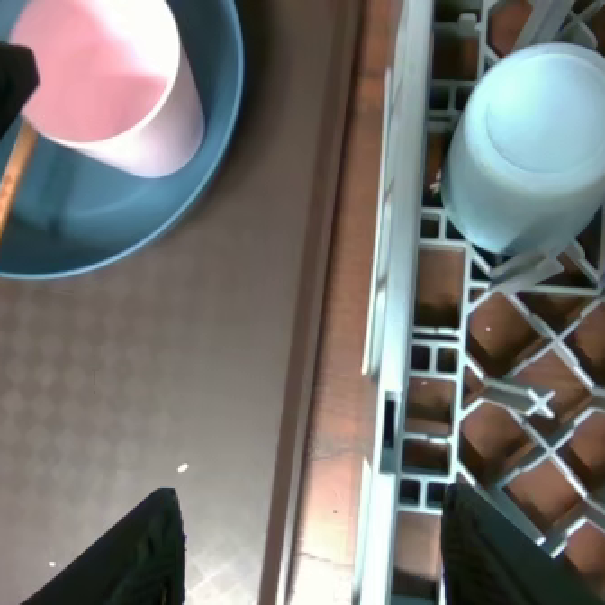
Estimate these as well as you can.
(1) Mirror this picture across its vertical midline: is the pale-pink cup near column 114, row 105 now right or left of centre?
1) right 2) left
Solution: 1
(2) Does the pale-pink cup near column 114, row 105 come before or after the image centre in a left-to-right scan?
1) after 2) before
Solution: 2
